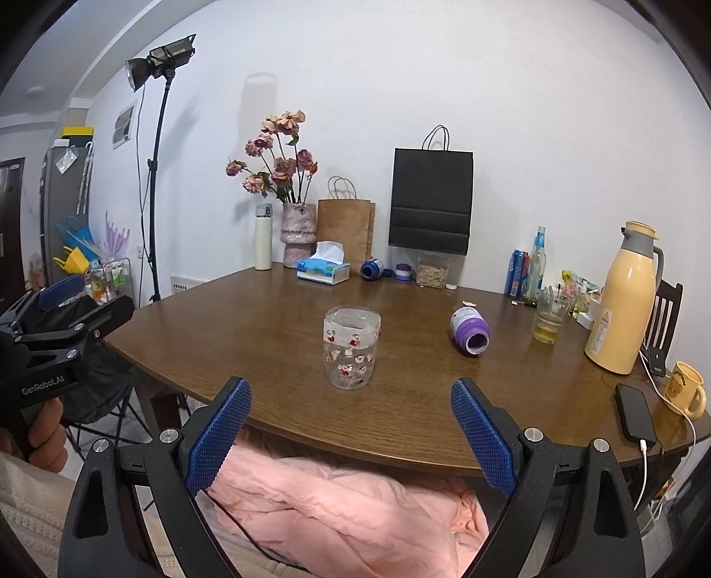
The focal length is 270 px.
- From where this photo was taken, how far away is the spot at column 249, row 166, in m? No need to be exact.
- 1.01 meters
- From where this photo was taken, how far away is the purple bottle @ column 468, row 331, in m? No need to be exact.
- 0.41 meters
- From where this photo was taken, how far away is the brown wooden table @ column 276, row 311, in m? No need to be exact.
- 0.57 meters
- From where this photo was taken, how far away is the spot at column 180, row 150, in m? No need to be exact.
- 1.08 meters
- From where this photo was taken, how far away is the spot at column 490, row 412, in m? No need to be exact.
- 0.08 meters
- From where this photo was taken, how far away is the spot at column 367, row 332, in m? No need to be exact.
- 0.30 meters
- which one is more distant the spot at column 444, row 102 or the spot at column 378, row 494
- the spot at column 444, row 102
- Can you tell how far the spot at column 287, row 202 is from the camera, in m? No need to be exact.
- 0.91 meters
